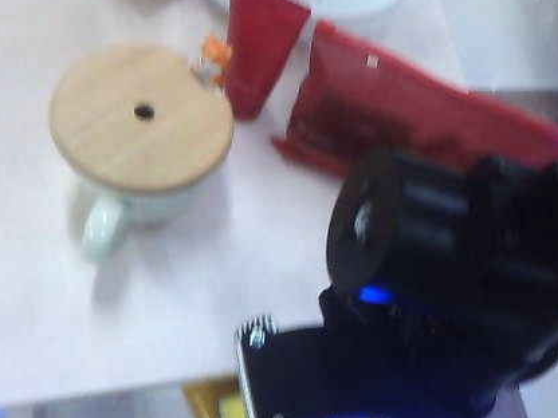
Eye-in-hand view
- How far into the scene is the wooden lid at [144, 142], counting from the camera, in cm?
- 36.2 cm.
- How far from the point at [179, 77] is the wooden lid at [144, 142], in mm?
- 52 mm.
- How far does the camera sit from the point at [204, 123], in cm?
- 37.6 cm.
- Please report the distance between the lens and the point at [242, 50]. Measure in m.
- 0.420 m.
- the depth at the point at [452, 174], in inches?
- 8.7 in.
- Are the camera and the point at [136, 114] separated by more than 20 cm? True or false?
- True.
